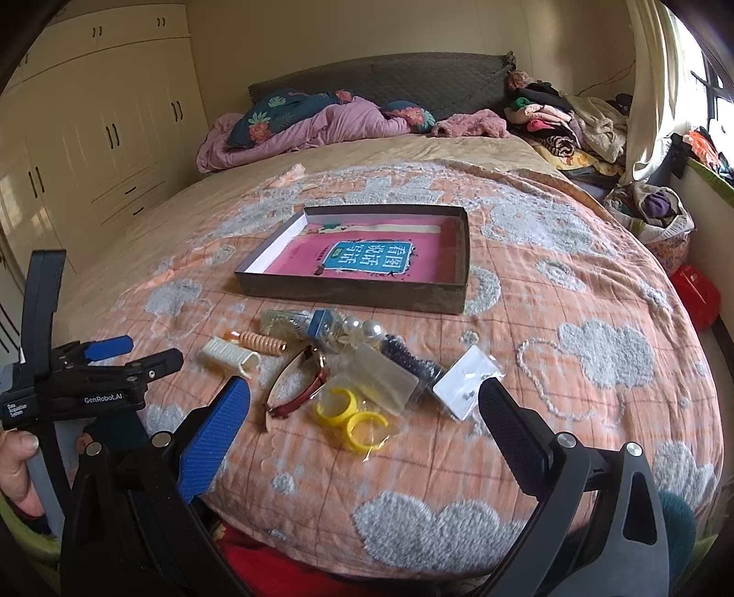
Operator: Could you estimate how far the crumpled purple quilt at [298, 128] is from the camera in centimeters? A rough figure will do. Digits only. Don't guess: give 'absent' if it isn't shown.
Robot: 137
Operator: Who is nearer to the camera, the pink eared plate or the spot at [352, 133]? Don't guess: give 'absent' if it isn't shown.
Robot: absent
